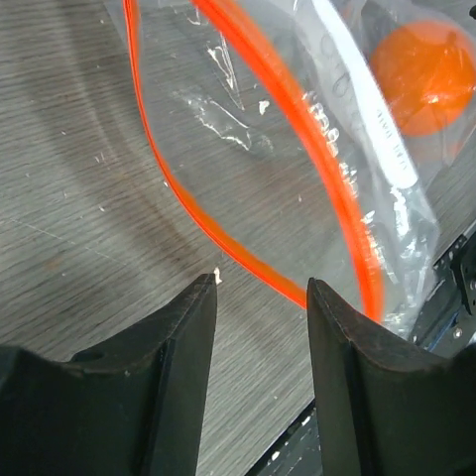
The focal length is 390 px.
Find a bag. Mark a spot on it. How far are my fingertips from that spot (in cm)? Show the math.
Where the fingertips would meet: at (260, 283), depth ~ 14.9 cm
Bag: at (276, 139), depth ~ 24.4 cm
Ahead = object depth - fingertip depth = 24.4 - 14.9 = 9.5 cm
Right of the fingertips ~ 0.9 cm
Down from the fingertips ~ -8.0 cm
Distance = sqrt(ahead**2 + right**2 + down**2) = sqrt(9.5**2 + 0.9**2 + (-8.0)**2) = 12.5 cm
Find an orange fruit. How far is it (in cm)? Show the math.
Location: (422, 63)
Opposite edges: (406, 24), (453, 121)
Size in pixels = sqrt((453 - 406)**2 + (121 - 24)**2) = 108 px
Actual size ~ 7.4 cm
Distance = focal length * actual size / size in pixels = 390 * 7.4 / 108 = 26.7 cm
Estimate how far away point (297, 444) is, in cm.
25.7
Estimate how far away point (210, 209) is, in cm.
21.4
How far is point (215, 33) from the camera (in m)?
0.215
